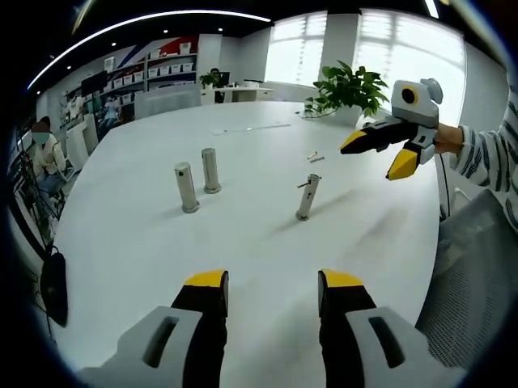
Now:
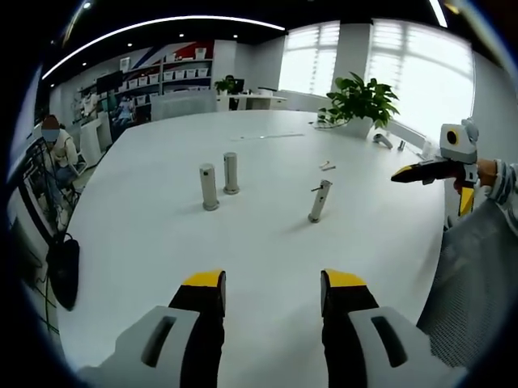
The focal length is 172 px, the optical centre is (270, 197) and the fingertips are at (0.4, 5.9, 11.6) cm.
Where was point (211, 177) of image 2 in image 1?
[188, 177]
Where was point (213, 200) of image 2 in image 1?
[192, 201]
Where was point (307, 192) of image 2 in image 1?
[293, 188]
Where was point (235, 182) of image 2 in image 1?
[216, 180]
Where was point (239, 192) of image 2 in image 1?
[220, 191]
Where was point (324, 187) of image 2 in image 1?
[312, 181]
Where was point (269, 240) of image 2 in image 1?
[254, 242]
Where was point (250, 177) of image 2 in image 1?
[233, 173]
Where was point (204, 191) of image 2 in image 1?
[181, 193]
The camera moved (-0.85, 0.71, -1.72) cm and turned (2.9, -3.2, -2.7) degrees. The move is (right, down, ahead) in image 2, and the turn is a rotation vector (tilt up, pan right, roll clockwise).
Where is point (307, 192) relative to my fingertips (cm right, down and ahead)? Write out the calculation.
Match in image 1: (293, 188)
Lens distortion: small
With the camera's turn undone = (293, 188) rotated by (-2.9, 3.2, 2.7) degrees = (303, 198)
Disparity in y = 198 - 192 = 6 px, too small to triangulate
Estimated depth ≈ 30.0 cm
Right of the camera = (x - centre x) × depth / focal length = (307 - 270) × 30.0 / 172 = 6.5 cm
Down from the camera = (y - centre y) × depth / focal length = (192 - 197) × 30.0 / 172 = -0.9 cm
Offset = (right, down, depth) - fingertips = (6.5, -0.9, 30.0) - (0.4, 5.9, 11.6) = (6.1, -6.8, 18.4) cm
Between the fingers? no
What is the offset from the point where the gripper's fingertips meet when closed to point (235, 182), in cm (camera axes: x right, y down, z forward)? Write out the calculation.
Match in image 1: (216, 180)
Lens distortion: small
With the camera's turn undone = (216, 180) rotated by (-2.9, 3.2, 2.7) degrees = (227, 187)
Disparity in x = 227 - 235 = -8 px, too small to triangulate
Estimated depth ≈ 26.8 cm
Right of the camera ≈ -5.5 cm
Down from the camera ≈ -2.5 cm
Offset = (right, down, depth) - fingertips = (-5.5, -2.5, 26.8) - (0.4, 5.9, 11.6) = (-5.9, -8.4, 15.2) cm
Between the fingers? no
